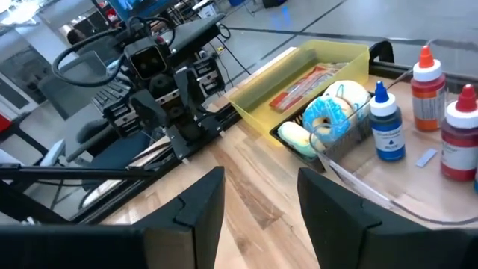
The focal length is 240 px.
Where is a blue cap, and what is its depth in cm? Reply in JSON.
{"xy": [381, 90], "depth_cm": 28.3}
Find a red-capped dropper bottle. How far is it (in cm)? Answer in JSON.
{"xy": [460, 122], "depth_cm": 23.5}
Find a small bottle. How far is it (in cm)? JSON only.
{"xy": [385, 114], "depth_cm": 29.2}
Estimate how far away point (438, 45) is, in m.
1.716
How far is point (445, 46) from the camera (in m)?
1.680
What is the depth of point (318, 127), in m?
0.399
